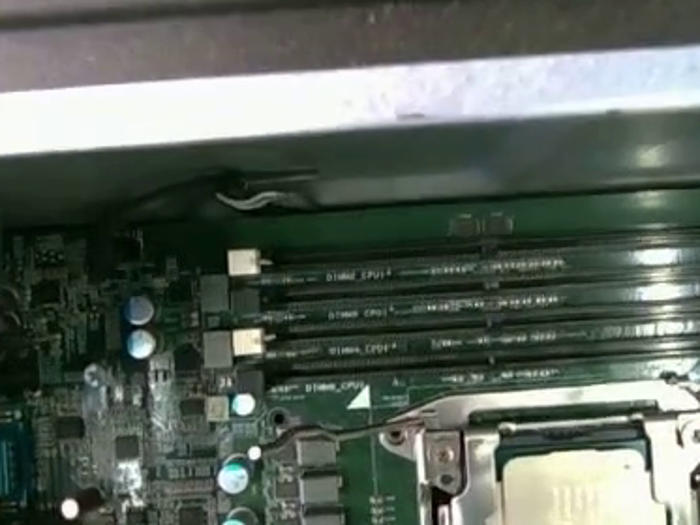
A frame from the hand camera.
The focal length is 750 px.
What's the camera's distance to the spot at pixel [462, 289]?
It's about 20.5 centimetres away.
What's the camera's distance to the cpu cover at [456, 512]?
It's about 19.8 centimetres away.
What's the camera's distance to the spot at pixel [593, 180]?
It's about 19.7 centimetres away.
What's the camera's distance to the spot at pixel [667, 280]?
It's about 20.2 centimetres away.
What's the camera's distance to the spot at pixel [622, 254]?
It's about 20.3 centimetres away.
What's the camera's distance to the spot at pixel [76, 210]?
It's about 19.1 centimetres away.
